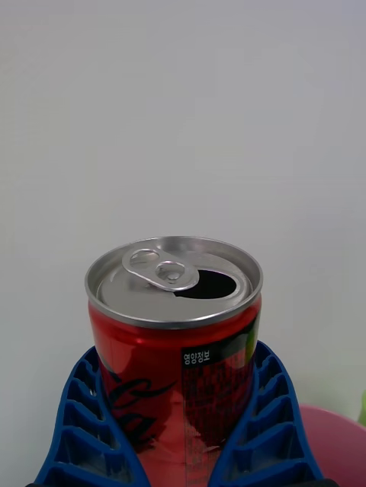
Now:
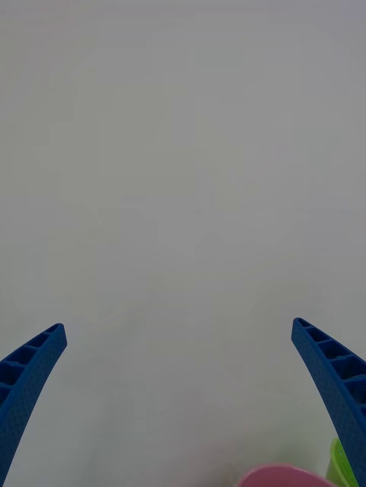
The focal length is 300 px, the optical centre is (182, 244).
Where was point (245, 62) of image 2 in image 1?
out of view
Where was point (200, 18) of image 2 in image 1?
out of view
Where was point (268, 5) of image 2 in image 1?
out of view
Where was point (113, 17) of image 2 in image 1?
out of view
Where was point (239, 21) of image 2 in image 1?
out of view
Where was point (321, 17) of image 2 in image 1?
out of view
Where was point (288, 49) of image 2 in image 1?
out of view
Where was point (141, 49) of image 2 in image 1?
out of view
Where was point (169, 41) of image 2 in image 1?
out of view
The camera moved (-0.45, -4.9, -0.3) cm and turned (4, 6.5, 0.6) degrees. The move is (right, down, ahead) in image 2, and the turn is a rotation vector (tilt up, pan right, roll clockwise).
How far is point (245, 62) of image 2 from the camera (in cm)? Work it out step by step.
Match in image 1: out of view, so can't triangulate
Estimated depth ~ 37.7 cm
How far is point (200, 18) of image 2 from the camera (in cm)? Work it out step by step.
Match in image 1: out of view, so can't triangulate
Estimated depth ~ 36.6 cm
